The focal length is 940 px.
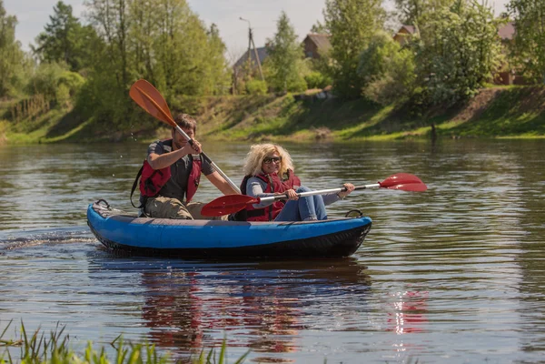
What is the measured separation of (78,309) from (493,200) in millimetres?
8327

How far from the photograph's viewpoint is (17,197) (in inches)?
615

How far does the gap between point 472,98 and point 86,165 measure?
66.7 ft

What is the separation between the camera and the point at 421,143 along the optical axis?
33875 millimetres

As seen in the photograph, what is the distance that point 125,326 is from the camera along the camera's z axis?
5543 mm

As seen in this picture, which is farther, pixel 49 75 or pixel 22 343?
pixel 49 75

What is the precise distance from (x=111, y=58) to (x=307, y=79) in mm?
11295

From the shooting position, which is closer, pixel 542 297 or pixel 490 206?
pixel 542 297

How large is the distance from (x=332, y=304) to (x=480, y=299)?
96cm

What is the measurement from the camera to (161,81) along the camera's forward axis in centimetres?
5078

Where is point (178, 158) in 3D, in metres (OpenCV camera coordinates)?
(-0.83, -0.20, 8.29)

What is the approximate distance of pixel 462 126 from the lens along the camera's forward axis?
38719 mm

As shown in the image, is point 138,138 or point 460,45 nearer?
point 460,45

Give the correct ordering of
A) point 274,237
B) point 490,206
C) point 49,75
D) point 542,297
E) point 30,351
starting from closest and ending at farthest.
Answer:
1. point 30,351
2. point 542,297
3. point 274,237
4. point 490,206
5. point 49,75

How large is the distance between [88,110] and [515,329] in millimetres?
52586

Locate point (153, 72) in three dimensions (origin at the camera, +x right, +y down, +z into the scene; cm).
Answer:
(-653, -599, 5144)

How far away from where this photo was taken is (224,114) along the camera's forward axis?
5038cm

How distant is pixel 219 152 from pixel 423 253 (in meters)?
24.0

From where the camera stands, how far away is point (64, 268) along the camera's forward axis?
8.02m

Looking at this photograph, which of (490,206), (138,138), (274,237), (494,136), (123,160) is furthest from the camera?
(138,138)

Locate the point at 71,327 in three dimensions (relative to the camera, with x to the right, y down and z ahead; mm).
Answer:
(-1176, 847, 5496)

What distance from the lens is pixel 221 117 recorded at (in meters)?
50.0

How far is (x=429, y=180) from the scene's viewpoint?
17000 mm
